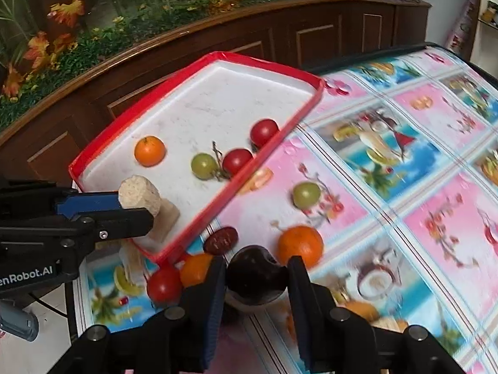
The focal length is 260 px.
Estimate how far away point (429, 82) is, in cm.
33.5
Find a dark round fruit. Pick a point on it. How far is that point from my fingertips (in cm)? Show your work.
Where the fingertips would meet: pixel (256, 271), depth ≈ 12.9 cm
Dark round fruit: pixel (235, 159), depth ≈ 24.3 cm
Ahead = object depth − fingertip depth = 24.3 − 12.9 = 11.4 cm
Right of the fingertips ≈ -1.9 cm
Down from the fingertips ≈ -7.3 cm
Straight-line distance = √(ahead² + right² + down²) = √(11.4² + (-1.9)² + (-7.3)²) = 13.7 cm
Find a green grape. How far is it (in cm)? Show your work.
Location: (204, 165)
Edge pixels: (191, 160), (216, 172)
Span in pixels = √((216 − 191)² + (172 − 160)²) = 28 px
True span ≈ 2.8 cm
Distance from the camera = focal length × true span / span in pixels = 260 × 2.8 / 28 = 26.0 cm
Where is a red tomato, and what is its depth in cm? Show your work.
Location: (263, 130)
Edge pixels: (251, 141), (274, 120)
Span in pixels = √((274 − 251)² + (141 − 120)²) = 31 px
True span ≈ 3.2 cm
Distance from the camera = focal length × true span / span in pixels = 260 × 3.2 / 31 = 26.8 cm
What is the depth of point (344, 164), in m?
0.26
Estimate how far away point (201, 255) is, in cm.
18.8
